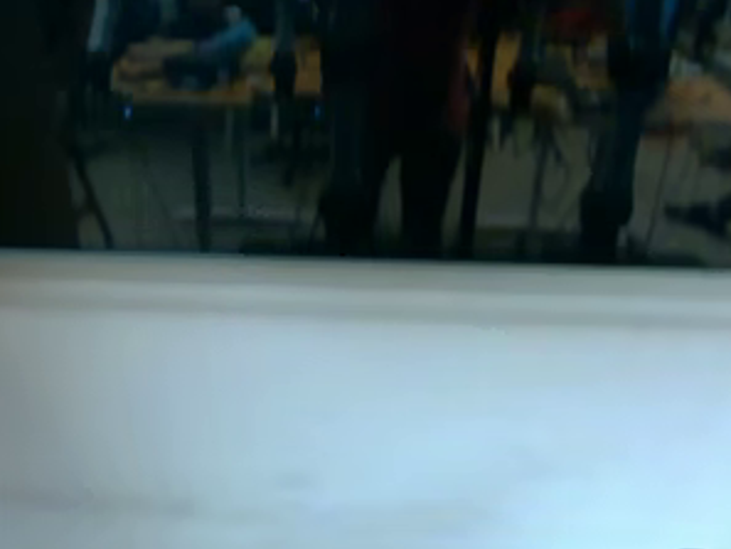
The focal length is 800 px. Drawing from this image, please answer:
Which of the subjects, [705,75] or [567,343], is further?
[567,343]

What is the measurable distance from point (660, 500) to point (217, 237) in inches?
19.24

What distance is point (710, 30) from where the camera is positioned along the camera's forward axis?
24.88 inches

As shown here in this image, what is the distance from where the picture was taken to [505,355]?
2.339ft

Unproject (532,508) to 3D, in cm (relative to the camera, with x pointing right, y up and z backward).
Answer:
(16.0, -22.9, -79.2)

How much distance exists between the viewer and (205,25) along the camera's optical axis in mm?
628

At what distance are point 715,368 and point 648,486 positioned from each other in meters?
0.138

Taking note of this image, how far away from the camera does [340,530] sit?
808 millimetres

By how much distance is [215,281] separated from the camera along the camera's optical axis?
2.262ft

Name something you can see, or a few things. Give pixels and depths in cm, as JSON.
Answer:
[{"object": "white wall", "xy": [345, 432], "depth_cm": 74.9}]

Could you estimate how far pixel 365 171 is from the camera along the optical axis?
0.683 metres

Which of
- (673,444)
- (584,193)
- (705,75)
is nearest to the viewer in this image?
(705,75)

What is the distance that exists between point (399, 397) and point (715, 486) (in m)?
0.312

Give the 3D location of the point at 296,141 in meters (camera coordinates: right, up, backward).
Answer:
(-0.060, 0.110, -0.671)

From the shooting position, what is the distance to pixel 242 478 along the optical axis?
0.778m

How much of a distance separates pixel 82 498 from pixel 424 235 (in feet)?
1.451

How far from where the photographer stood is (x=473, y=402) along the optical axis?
28.93 inches

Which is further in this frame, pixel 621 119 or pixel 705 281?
pixel 705 281
